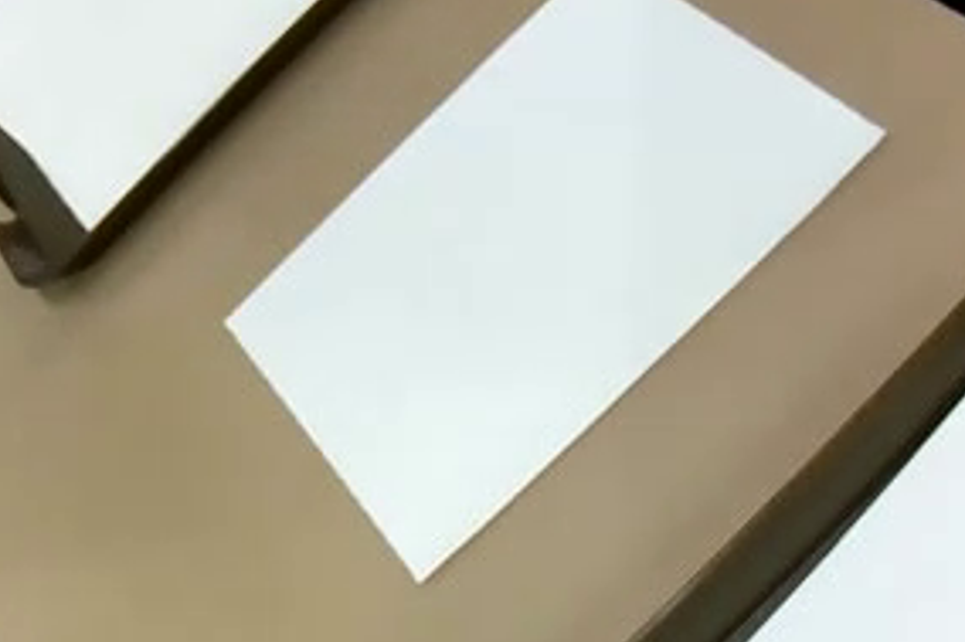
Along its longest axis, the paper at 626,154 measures 29.4 cm.
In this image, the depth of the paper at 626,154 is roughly 58.1 cm.
